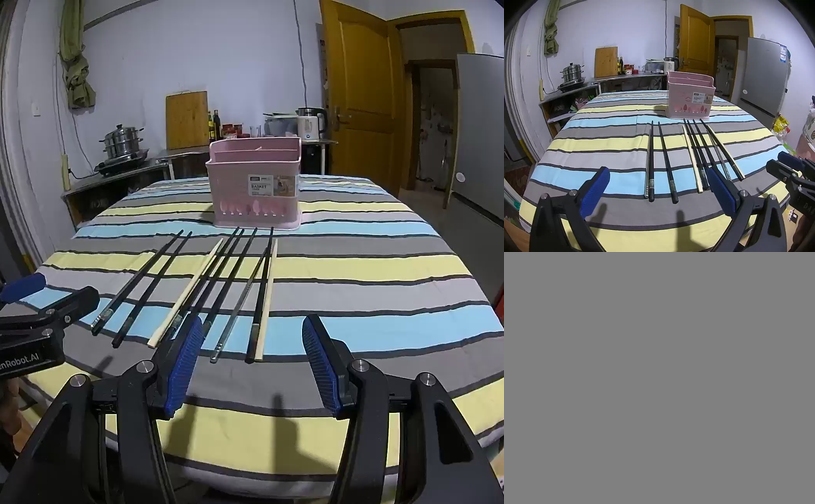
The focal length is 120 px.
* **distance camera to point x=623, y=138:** 276 millimetres
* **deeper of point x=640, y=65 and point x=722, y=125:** point x=640, y=65
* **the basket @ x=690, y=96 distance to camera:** 329 millimetres
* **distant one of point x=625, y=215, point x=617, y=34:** point x=617, y=34
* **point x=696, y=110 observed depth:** 355 millimetres
